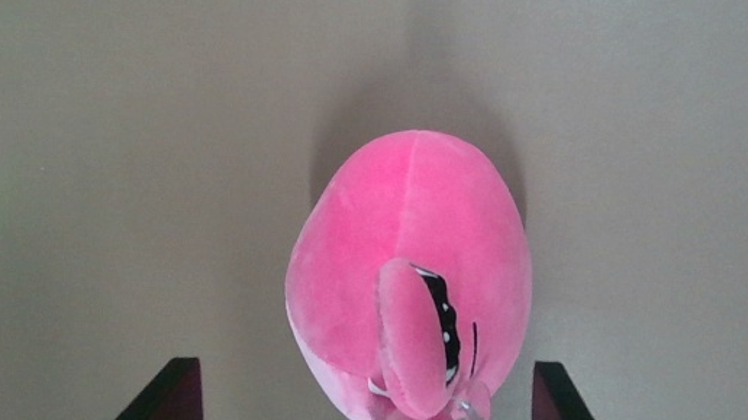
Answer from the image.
If we only count the gripper's forward direction, how far is the pale pink-and-white puppy plush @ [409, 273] from the fingertips? Spell it out.
Seven centimetres

How should I move, left or right, to get my gripper in line with the pale pink-and-white puppy plush?
Right

